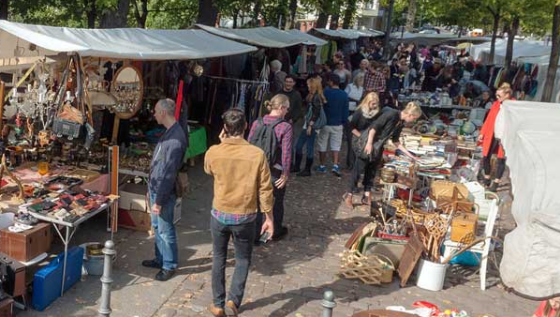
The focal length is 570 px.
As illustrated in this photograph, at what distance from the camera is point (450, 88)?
55.0ft

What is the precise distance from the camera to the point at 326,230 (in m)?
7.60

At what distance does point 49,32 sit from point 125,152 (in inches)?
80.6

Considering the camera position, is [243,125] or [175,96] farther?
[175,96]

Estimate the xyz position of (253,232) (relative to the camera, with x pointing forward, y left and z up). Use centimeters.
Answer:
(478, 22, -61)

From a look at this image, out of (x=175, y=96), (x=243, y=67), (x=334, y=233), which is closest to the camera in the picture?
(x=334, y=233)

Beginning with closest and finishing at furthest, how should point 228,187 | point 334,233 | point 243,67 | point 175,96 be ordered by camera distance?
point 228,187 → point 334,233 → point 175,96 → point 243,67

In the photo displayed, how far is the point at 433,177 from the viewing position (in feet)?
25.9

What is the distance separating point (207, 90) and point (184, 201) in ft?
9.40

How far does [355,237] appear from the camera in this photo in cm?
641

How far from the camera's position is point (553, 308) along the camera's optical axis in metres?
4.06

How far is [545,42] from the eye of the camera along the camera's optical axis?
25218 mm

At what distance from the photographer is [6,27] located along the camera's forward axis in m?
5.53

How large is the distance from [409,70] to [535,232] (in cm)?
1772

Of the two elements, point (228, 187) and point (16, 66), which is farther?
point (16, 66)

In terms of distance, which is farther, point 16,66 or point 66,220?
point 16,66

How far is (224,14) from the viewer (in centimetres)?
2260

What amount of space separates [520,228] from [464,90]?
557 inches

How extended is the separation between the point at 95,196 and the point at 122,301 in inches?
48.1

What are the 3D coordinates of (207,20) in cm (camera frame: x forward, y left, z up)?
(1541, 195, 371)

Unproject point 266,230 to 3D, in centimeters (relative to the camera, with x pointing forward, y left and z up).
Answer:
(502, 12, -63)

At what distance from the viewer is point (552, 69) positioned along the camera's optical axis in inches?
640

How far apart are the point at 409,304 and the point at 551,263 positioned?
9.02 feet
